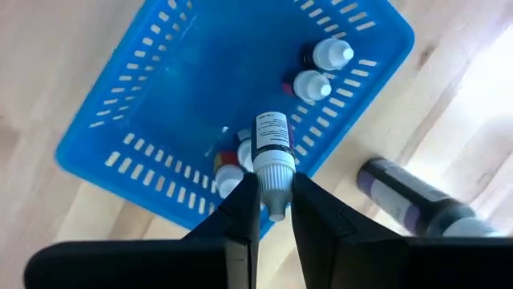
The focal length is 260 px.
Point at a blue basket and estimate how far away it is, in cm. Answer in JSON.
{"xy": [145, 105], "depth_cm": 16.8}
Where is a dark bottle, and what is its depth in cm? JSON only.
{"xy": [409, 201], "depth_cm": 16.8}
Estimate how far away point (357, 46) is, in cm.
15.2
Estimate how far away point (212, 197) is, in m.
0.171
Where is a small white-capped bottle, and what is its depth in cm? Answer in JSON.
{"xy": [272, 152], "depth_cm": 10.4}
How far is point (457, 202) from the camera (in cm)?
15.3
